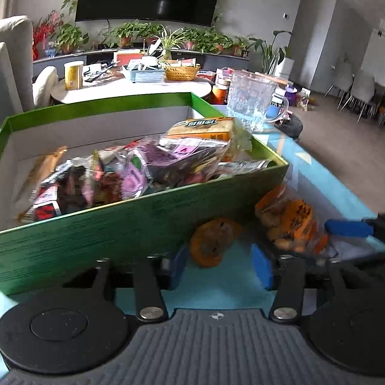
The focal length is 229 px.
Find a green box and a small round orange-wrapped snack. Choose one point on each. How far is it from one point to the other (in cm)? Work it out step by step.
Green box: at (132, 229), depth ~ 14.6 cm
Small round orange-wrapped snack: at (213, 242), depth ~ 18.3 cm
Difference in the image plane ~ 5.6 cm
Depth difference = 18.3 - 14.6 = 3.7 cm
Straight-line distance = sqrt(difference in the image plane**2 + depth difference**2) = sqrt(5.6**2 + 3.7**2) = 6.7 cm
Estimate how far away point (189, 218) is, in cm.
17.1
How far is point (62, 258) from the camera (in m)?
0.124
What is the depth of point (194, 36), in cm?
215.8
